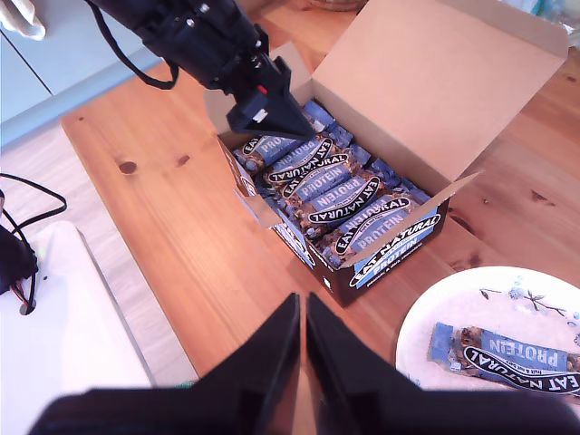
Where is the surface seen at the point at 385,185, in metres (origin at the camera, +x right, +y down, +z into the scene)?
(0.102, -0.039, 0.465)

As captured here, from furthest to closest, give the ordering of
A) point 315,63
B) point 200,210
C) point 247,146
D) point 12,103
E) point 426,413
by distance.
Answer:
1. point 12,103
2. point 315,63
3. point 200,210
4. point 247,146
5. point 426,413

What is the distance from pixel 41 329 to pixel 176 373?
173mm

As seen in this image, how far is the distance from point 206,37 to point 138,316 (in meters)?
0.317

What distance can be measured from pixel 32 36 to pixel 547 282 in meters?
1.967

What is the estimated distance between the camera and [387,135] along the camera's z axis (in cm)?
44.1

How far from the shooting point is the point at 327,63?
0.500 metres

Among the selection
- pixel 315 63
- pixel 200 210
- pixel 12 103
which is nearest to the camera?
pixel 200 210

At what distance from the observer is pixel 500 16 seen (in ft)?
1.260

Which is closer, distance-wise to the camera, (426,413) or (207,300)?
(426,413)

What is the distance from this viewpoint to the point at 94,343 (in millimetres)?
435

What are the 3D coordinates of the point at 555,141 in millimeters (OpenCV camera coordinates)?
(320, -96, 507)

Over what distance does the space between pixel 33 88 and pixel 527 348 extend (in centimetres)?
217.7

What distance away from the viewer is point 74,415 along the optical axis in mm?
53

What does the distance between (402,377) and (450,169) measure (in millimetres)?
343

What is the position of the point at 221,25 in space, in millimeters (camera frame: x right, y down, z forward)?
(-51, -133, 282)

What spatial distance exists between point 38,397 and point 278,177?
0.342 meters

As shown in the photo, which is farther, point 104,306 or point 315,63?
point 315,63

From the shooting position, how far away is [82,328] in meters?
0.451

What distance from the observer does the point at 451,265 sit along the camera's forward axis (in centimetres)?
43.4

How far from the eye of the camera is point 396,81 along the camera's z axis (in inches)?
17.47

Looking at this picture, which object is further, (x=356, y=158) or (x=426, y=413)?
(x=356, y=158)

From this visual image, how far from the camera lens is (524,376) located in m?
0.337
